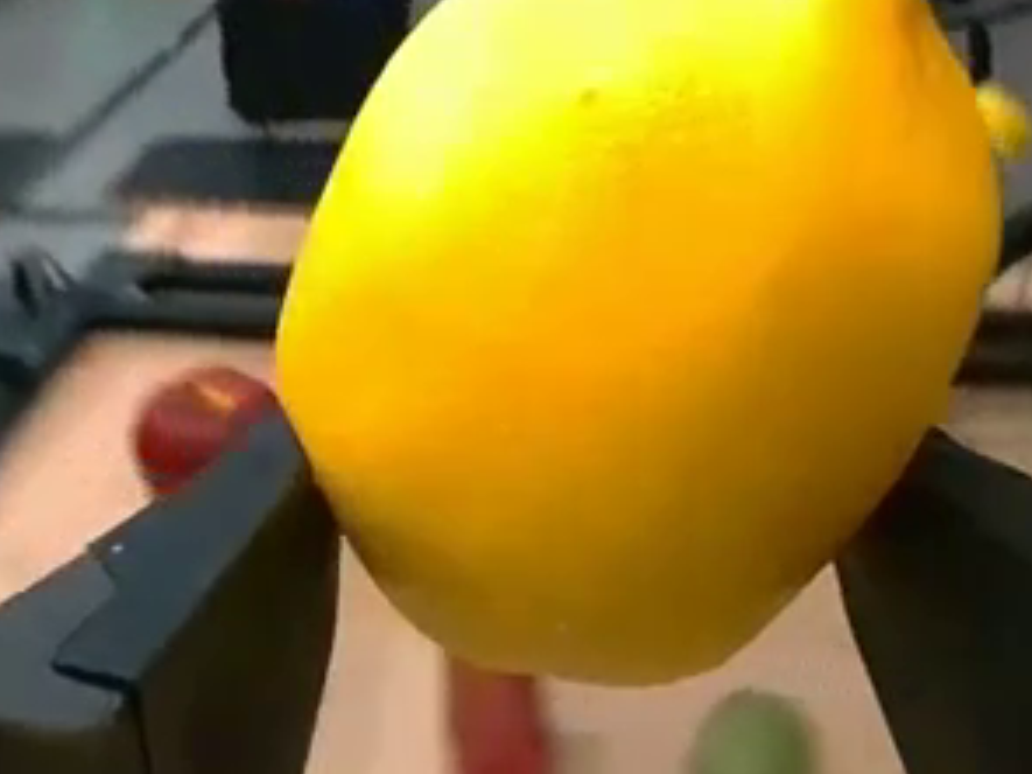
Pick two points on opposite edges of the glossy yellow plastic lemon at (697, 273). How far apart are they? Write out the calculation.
Physical size ≈ 5.7 cm
Edges: (296, 424), (994, 163)
Size in the image = √((994 − 296)² + (424 − 163)²) = 745 px
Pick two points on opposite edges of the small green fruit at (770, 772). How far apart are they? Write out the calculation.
Physical size ≈ 4.7 cm
Edges: (694, 772), (813, 772)
Size in the image = 813 − 694 = 119 px
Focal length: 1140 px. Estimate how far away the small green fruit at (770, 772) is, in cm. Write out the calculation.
Depth = focal length × physical size ÷ size in the image = 1140 × 4.7 ÷ 119 = 45.0 cm
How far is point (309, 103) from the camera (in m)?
2.91
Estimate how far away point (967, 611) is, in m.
0.08
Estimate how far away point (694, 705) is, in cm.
50.1
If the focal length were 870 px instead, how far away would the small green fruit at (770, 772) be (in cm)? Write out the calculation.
Depth = focal length × physical size ÷ size in the image = 870 × 4.7 ÷ 119 = 34.4 cm
